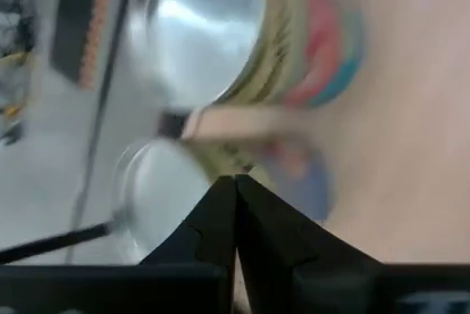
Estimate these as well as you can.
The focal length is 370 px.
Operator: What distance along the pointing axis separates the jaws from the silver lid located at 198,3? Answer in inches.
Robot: Looks like 1.9 inches.
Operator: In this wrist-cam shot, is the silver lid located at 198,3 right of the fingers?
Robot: No.
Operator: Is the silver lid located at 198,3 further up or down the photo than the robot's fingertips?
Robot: The silver lid located at 198,3 is further up in the photo.
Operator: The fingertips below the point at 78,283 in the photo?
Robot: No.
